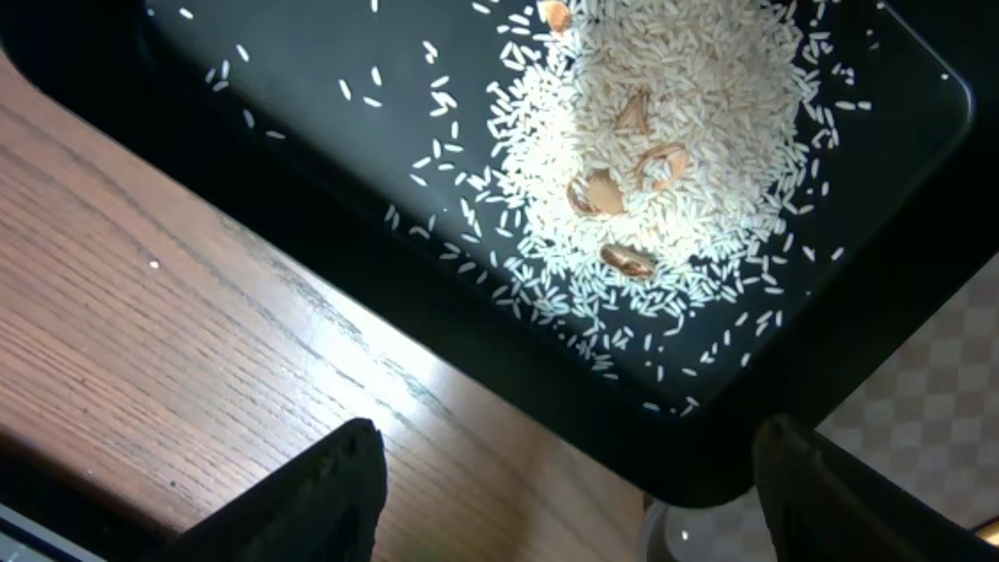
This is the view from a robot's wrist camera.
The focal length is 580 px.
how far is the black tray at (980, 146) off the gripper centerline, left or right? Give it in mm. 144 millimetres to the right
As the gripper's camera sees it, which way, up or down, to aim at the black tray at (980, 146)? up
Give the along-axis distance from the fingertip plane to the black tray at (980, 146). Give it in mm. 122 millimetres
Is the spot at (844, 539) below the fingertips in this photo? yes
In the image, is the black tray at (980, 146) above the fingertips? yes
